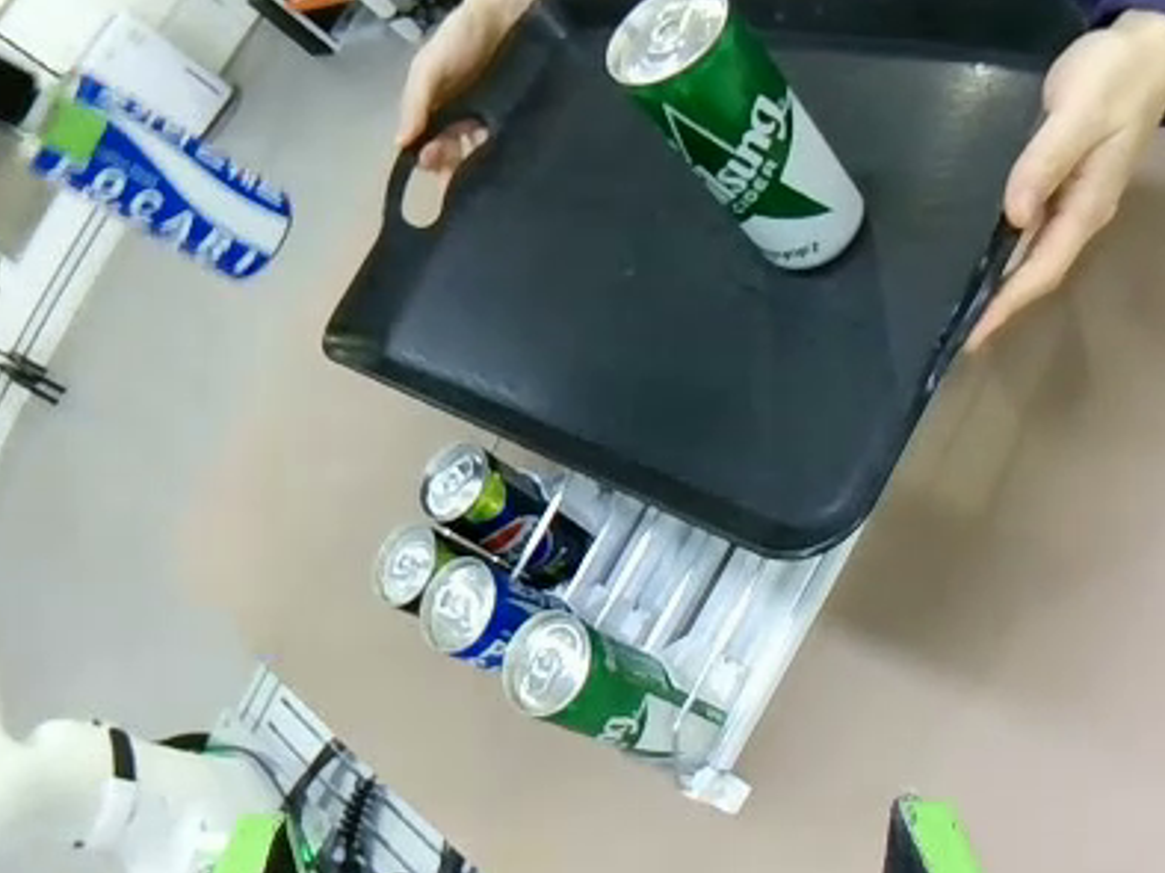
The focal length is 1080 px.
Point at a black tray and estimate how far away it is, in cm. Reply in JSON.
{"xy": [586, 303], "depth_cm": 56.7}
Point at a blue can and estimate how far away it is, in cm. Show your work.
Location: (474, 611)
Edge pixels: (457, 658), (505, 573)
Apparent span = sqrt((505 - 457)**2 + (658 - 573)**2) = 98 px
Actual span ~ 5.0 cm
Distance from the camera = focal length * actual span / apparent span = 1080 * 5.0 / 98 = 55.1 cm
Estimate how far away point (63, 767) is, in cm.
81.5
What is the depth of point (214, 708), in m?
2.40
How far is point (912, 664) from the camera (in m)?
0.55
